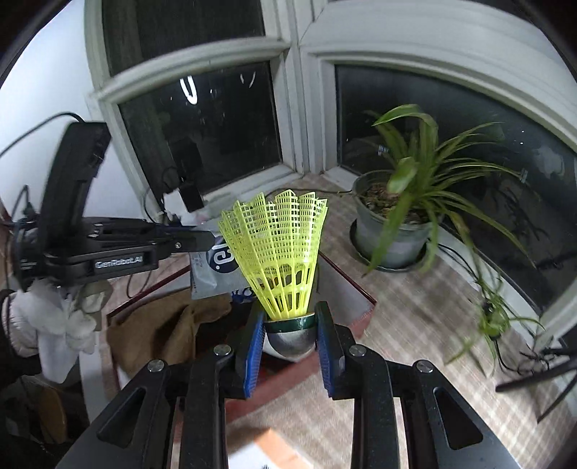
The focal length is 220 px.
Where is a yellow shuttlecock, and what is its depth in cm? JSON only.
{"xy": [273, 240], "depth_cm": 11.5}
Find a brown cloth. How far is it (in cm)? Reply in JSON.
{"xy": [163, 328], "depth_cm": 24.9}
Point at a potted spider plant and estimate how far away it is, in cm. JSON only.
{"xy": [403, 204], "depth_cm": 22.9}
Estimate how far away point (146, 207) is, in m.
0.405
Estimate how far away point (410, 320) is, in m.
0.294
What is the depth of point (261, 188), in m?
0.564
